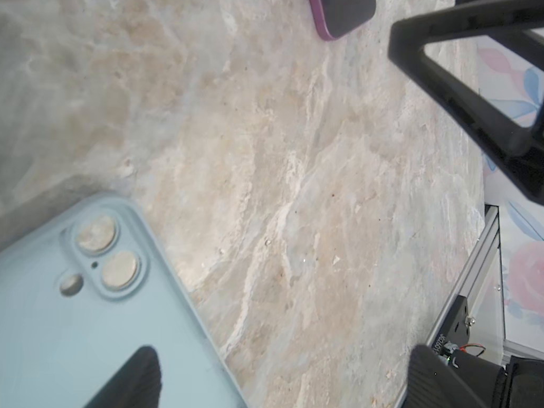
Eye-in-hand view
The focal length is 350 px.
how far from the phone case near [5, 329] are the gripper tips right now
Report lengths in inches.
about 3.8 inches

